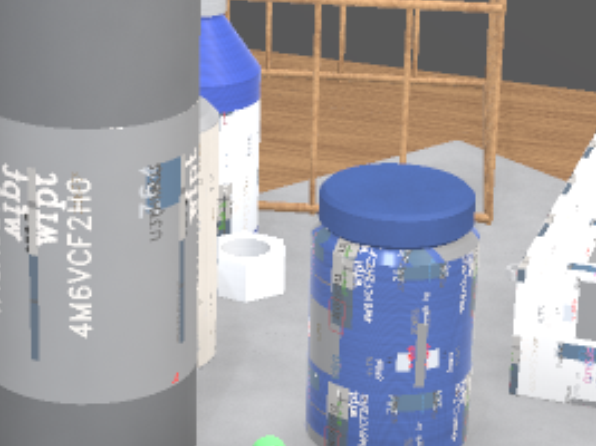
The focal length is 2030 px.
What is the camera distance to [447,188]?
2.723 ft

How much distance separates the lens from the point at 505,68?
143.4cm

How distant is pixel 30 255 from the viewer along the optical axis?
78.9cm

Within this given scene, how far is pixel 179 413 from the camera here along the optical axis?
0.834 m

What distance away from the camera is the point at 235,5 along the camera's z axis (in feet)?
4.867

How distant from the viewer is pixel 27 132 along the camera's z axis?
77.0 cm
